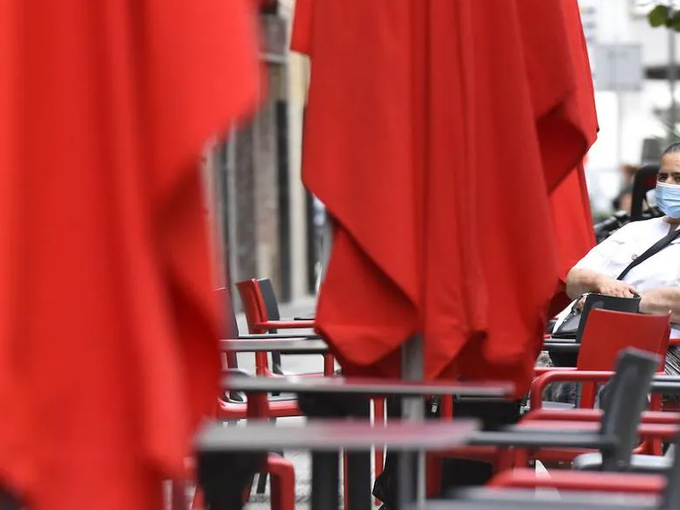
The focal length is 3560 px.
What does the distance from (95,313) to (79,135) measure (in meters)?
0.31

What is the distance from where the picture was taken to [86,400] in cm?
584

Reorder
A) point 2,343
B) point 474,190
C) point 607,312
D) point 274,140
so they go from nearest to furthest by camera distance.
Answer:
point 2,343
point 474,190
point 607,312
point 274,140

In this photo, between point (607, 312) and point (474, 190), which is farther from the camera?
point (607, 312)

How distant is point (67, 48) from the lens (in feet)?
19.7

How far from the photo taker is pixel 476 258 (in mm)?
9702

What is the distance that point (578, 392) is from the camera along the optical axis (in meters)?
14.4

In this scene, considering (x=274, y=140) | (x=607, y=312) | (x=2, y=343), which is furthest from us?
(x=274, y=140)

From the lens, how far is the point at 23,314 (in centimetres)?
595

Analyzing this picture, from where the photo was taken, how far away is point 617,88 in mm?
43089

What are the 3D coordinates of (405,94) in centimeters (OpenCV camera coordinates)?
(18, -43, 960)

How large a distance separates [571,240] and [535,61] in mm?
2247

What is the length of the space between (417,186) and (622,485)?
2.42m

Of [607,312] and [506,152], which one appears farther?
[607,312]

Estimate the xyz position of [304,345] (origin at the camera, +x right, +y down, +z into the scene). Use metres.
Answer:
(-0.10, 0.26, 10.18)

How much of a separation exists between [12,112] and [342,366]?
4250 millimetres

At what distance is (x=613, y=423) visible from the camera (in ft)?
29.8

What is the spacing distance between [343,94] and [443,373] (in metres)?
1.19

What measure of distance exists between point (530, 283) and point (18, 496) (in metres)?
3.99

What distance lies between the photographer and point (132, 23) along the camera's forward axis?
606 cm

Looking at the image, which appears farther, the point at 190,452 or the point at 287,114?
the point at 287,114

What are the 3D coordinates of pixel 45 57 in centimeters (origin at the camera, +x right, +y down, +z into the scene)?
(-50, -33, 604)

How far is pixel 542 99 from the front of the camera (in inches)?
394
